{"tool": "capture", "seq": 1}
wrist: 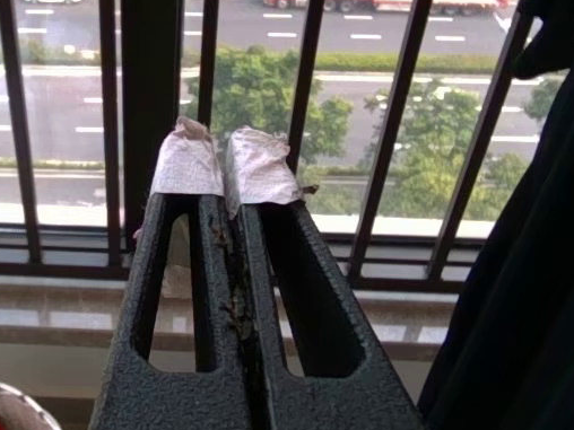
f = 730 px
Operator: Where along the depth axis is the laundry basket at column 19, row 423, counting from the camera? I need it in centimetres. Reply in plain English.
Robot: Roughly 91.6 cm from the viewpoint.
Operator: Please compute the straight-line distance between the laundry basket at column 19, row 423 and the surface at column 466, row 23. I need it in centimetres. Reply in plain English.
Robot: About 76.2 cm.
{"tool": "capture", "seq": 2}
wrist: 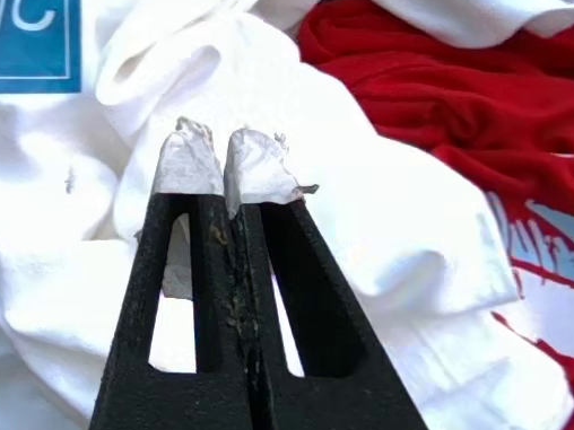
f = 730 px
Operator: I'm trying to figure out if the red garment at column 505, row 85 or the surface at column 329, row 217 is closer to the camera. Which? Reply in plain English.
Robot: That would be the surface at column 329, row 217.
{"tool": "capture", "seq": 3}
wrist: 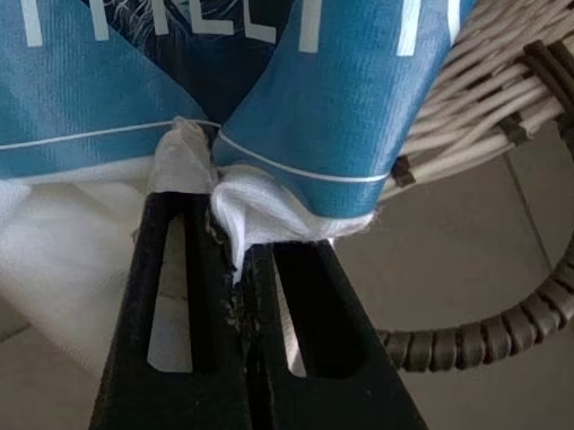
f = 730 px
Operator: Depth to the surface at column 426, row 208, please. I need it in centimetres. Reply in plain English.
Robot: The surface at column 426, row 208 sits about 67.1 cm away.
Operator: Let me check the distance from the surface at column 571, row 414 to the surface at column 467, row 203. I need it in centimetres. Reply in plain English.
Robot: Around 35.5 cm.
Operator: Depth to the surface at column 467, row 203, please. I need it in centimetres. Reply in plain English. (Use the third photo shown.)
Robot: 67.5 cm or so.
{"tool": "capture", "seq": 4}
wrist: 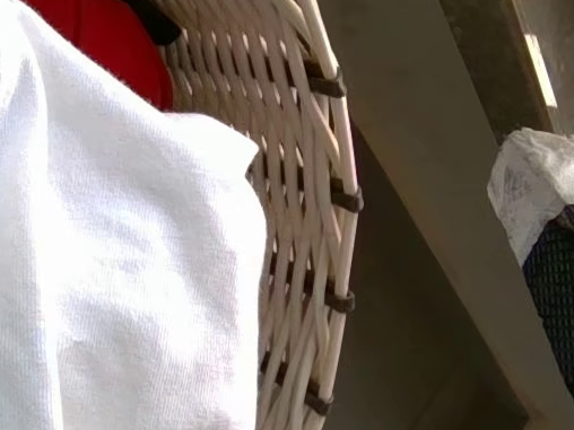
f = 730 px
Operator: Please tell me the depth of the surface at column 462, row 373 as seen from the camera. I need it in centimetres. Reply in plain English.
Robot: 109.5 cm or so.
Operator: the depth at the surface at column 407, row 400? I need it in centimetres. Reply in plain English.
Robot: Approximately 101.5 cm.
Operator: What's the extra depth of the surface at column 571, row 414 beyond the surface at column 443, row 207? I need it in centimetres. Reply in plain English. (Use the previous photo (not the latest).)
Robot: It's 22.1 cm farther away.
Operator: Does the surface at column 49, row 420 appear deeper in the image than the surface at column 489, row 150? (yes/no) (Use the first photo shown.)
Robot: No.
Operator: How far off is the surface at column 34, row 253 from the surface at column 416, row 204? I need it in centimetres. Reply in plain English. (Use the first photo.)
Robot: They're about 59.8 cm apart.
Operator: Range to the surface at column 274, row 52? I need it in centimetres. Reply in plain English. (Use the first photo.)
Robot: Its depth is about 95.3 cm.
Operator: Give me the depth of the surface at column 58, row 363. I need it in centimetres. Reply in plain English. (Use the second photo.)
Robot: About 21.0 cm from the camera.
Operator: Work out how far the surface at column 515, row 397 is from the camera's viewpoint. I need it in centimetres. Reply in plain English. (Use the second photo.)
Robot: Close to 23.0 cm.
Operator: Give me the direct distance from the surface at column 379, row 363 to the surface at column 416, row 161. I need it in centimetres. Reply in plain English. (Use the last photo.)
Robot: Roughly 33.8 cm.
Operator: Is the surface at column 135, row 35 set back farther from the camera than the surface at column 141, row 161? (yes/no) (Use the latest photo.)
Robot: Yes.
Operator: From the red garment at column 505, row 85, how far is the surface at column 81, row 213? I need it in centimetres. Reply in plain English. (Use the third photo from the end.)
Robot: It comes to 14.0 cm.
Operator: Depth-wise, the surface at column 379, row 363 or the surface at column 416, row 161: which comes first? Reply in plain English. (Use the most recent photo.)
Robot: The surface at column 416, row 161 is nearer the lens.
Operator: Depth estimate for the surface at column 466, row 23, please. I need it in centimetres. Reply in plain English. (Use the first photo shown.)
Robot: Maybe 95.1 cm.
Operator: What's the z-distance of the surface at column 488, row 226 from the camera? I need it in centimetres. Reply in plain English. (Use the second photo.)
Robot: That's 22.0 cm.
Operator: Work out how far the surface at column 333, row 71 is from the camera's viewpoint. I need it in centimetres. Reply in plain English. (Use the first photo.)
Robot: Somewhere near 98.0 cm.
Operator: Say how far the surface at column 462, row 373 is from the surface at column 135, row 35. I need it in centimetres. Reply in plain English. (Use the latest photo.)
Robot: I get 96.8 cm.
